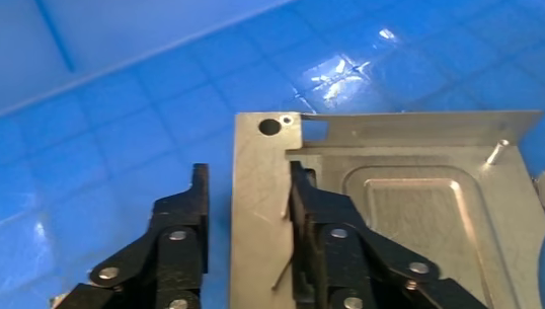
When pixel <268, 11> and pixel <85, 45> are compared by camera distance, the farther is pixel <268, 11>.
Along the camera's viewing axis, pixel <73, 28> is 27.0 centimeters out.
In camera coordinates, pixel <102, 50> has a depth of 29.2 centimeters.
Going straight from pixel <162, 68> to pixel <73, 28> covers 6.4 centimeters.
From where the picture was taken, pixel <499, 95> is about 28.5 centimeters away.
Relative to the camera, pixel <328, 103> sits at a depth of 28.2 centimeters.
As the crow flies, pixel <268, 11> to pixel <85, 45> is 14.0 centimeters.
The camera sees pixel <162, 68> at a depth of 30.6 centimeters.
